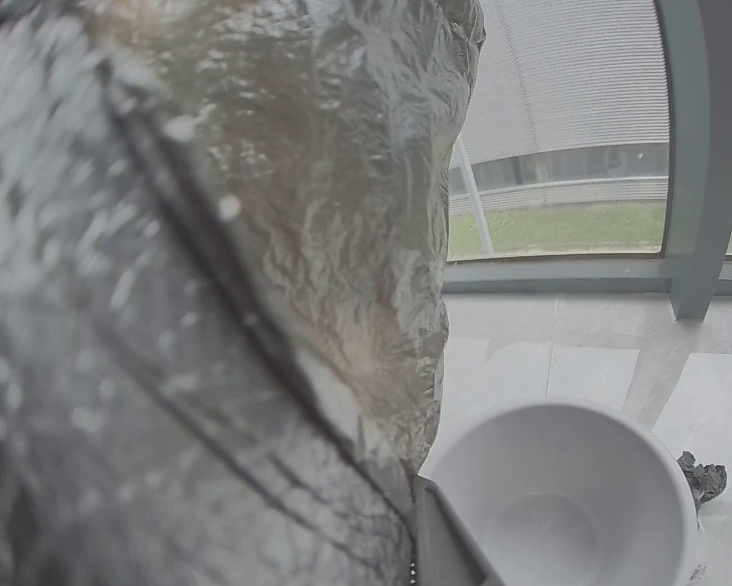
Estimate depth: pixel (598, 245). Answer in centimetres. 55.0cm
how far pixel (598, 245) from pixel (551, 206)
Answer in centimetres. 15.6cm
Tell which is farther away: pixel (613, 425) or pixel (551, 206). pixel (551, 206)
What's the distance from my viewpoint to pixel (534, 264)? Answer in centimetres. 66.7cm
Is pixel (609, 501) nearer the camera than pixel (538, 273) is? True or false? true
What's the camera's distance to pixel (475, 396)? Answer in centimetres. 51.8cm
